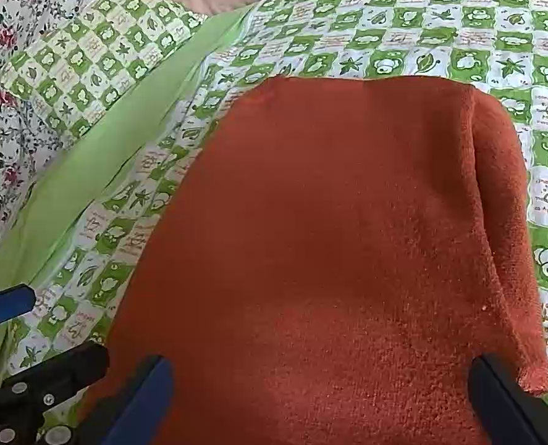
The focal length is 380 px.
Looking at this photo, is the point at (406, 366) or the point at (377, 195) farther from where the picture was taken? The point at (377, 195)
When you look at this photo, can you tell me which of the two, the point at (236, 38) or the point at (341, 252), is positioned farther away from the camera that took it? The point at (236, 38)
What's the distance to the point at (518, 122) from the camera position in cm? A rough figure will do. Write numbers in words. Twenty-four centimetres
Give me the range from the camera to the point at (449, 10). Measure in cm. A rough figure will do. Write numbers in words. Thirty-four centimetres
